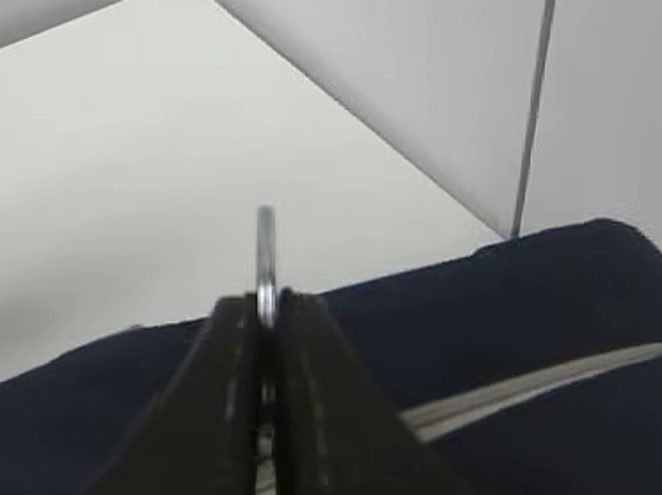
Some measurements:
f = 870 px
Query: nearer the camera? the spot at pixel [135, 322] or the spot at pixel [174, 61]
Result: The spot at pixel [135, 322]
Query: Figure out whether the spot at pixel [9, 148] or the spot at pixel [378, 251] is nearer the camera.
Result: The spot at pixel [378, 251]
Query: Depth estimate for the spot at pixel [43, 167], please. Roughly is fine.
Result: Approx. 61 cm
Query: how far away is the spot at pixel [441, 94] from the camera in this shot
Roughly is fine.
Result: Approx. 52 cm
